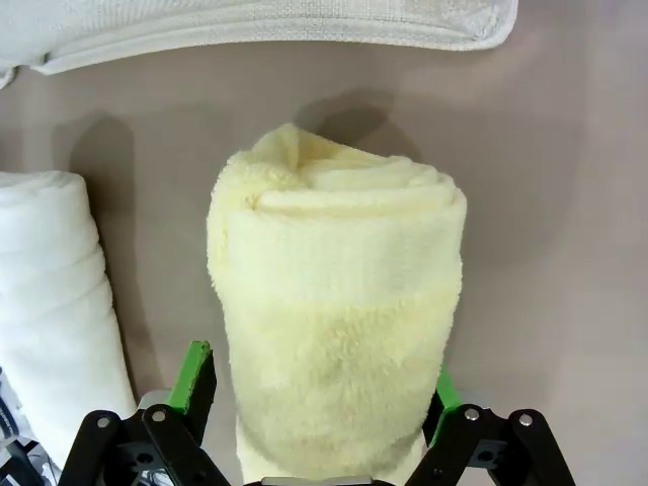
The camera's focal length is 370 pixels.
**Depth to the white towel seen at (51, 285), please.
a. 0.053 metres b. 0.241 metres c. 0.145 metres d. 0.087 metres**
c.

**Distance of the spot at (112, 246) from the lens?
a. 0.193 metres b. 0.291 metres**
a.

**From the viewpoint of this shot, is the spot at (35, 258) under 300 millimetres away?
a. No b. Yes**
b.

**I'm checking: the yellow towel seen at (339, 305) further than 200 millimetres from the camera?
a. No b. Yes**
a.

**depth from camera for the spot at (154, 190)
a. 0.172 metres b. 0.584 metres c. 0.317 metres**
a.

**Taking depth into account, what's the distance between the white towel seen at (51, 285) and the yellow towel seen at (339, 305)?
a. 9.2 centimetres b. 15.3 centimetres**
b.

